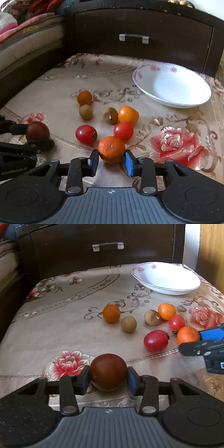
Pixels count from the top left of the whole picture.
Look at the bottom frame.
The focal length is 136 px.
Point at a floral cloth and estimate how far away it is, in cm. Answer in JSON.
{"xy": [64, 313], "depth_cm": 26.4}
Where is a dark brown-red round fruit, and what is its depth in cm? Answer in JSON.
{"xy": [108, 371], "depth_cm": 12.5}
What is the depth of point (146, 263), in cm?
34.9
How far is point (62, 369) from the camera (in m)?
0.176
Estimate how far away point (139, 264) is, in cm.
34.0
